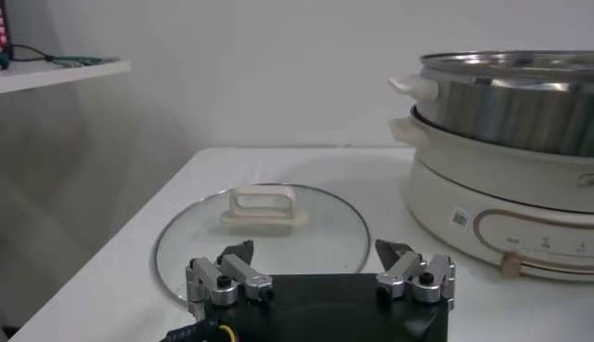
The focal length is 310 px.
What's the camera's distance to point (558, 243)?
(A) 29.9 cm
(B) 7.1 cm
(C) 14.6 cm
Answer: A
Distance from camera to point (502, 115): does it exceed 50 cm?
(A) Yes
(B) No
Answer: B
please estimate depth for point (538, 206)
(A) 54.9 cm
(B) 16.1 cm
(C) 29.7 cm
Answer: C
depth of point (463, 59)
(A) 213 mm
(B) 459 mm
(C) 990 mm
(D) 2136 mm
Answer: B
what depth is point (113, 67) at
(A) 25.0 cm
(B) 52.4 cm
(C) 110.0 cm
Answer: B
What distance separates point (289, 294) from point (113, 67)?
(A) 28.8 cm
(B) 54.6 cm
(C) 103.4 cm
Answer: B
